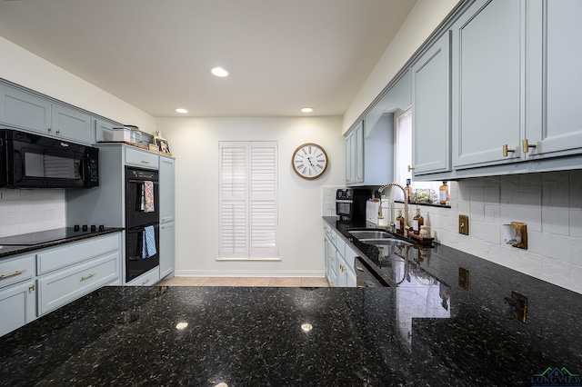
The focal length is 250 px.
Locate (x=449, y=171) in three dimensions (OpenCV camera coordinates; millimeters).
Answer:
(793, -111, 1247)

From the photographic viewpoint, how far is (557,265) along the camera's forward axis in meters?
1.03

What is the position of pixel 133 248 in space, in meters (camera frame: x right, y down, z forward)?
(-1.85, 0.64, 2.92)

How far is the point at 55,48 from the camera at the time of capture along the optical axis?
82.0 inches

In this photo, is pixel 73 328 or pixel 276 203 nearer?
pixel 73 328

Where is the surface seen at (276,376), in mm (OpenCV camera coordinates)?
(-27, 349, 475)

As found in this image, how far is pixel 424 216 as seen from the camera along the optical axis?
210 cm

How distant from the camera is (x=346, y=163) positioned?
3.79 m

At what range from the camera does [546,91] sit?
0.76m

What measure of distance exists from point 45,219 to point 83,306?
8.27ft

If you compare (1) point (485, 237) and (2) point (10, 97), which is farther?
(2) point (10, 97)

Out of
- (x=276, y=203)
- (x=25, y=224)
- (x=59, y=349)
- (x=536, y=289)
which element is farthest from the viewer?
(x=276, y=203)

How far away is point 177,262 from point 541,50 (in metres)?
4.32

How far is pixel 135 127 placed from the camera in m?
3.12

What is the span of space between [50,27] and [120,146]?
1205mm

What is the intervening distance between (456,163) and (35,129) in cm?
324

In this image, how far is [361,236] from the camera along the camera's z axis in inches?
99.0

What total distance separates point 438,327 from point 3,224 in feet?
10.5

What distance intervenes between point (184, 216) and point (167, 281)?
3.20 ft

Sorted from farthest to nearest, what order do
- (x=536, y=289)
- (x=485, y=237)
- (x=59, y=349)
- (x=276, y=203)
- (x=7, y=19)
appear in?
(x=276, y=203) > (x=7, y=19) > (x=485, y=237) > (x=536, y=289) > (x=59, y=349)

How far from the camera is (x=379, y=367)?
499 mm

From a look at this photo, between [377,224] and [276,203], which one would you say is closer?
[377,224]

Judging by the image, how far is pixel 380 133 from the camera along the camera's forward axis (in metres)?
2.75
